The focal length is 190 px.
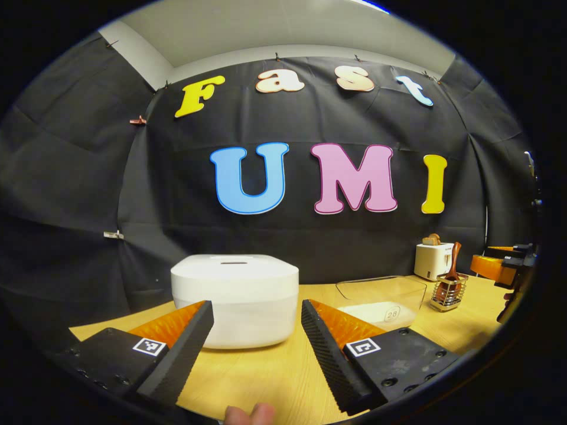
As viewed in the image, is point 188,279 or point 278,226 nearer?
point 188,279

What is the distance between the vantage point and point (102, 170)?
0.553 meters

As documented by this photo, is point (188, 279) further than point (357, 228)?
No

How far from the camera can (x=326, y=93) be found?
2.312ft

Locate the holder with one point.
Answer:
(447, 294)

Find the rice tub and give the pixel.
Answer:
(380,300)

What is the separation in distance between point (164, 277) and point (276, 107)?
107.6 cm

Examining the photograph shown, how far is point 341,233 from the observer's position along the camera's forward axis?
0.748m

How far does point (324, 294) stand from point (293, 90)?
102.1 cm

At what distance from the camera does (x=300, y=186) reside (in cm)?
74.0

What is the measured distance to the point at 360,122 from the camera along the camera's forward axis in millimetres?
700

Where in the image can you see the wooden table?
(258, 378)

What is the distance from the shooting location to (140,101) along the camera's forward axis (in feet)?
2.460

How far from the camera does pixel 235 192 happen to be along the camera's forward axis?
0.744 metres

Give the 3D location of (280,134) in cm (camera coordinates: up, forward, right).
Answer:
(37.1, 73.6, -0.5)

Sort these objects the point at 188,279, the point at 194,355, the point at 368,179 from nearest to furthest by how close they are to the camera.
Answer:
the point at 194,355 < the point at 188,279 < the point at 368,179

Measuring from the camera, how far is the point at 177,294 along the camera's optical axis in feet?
0.795

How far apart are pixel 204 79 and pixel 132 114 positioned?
501mm

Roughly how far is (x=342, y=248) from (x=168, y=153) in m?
0.975

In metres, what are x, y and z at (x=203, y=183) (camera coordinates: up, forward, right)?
(0.146, 0.769, -0.349)

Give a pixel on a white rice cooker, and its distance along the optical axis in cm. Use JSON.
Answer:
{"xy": [234, 298], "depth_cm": 25.0}
